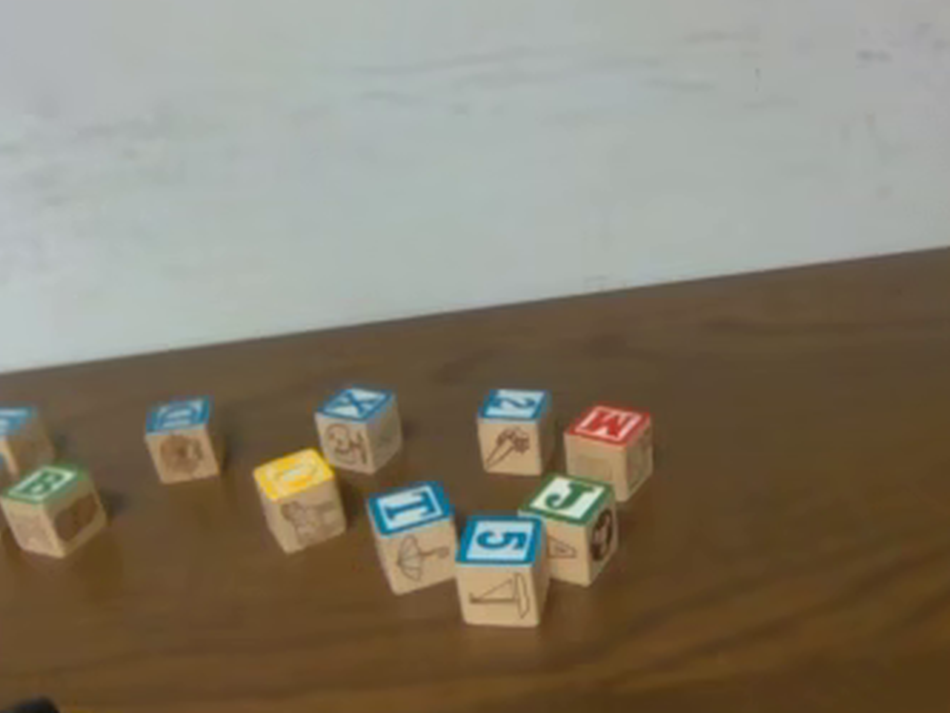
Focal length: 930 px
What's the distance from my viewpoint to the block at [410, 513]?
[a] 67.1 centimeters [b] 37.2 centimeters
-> [b]
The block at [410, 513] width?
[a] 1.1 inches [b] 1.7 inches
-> [a]
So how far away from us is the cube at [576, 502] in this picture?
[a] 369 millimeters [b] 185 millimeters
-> [a]
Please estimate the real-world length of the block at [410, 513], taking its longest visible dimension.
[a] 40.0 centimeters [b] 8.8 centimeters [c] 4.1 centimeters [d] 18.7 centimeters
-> [c]
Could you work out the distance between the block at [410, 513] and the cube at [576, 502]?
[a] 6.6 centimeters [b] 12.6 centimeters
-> [a]
